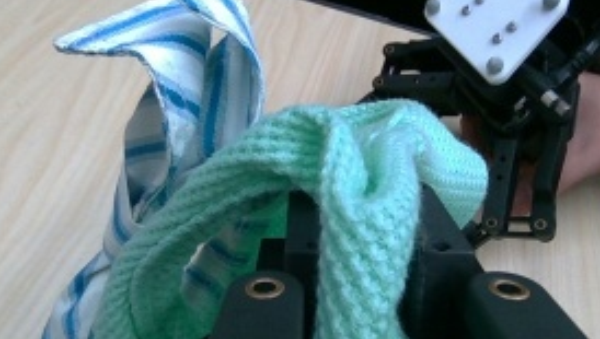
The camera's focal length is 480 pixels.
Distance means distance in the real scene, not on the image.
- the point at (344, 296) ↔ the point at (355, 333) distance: 0.6 cm
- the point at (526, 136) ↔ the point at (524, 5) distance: 7.0 cm
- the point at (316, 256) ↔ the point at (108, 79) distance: 28.8 cm
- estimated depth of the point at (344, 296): 7.1 cm
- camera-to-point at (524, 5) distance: 19.5 cm
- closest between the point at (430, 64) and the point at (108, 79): the point at (430, 64)
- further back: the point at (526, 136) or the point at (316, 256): the point at (526, 136)
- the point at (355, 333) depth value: 6.9 cm
